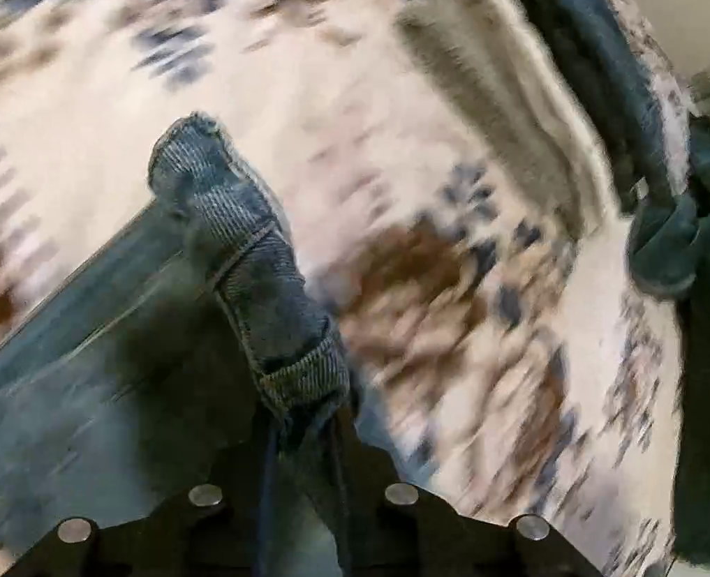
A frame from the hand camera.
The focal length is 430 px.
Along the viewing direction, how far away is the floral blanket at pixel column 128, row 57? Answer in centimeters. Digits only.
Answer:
26.1
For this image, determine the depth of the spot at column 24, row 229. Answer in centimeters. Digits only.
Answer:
20.9
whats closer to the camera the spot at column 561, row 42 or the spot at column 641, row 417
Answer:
spot at column 561, row 42
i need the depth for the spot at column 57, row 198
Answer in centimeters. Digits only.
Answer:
22.3
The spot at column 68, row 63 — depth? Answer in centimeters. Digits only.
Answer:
23.6
